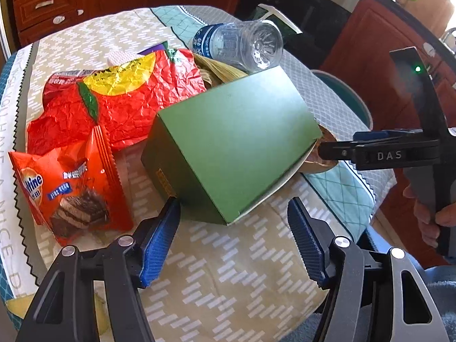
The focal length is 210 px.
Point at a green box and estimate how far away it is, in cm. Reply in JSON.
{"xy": [222, 148], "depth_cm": 8.9}
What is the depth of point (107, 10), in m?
0.902
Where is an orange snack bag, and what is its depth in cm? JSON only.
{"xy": [73, 191], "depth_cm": 10.1}
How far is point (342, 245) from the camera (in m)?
0.067
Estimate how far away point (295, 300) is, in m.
0.143
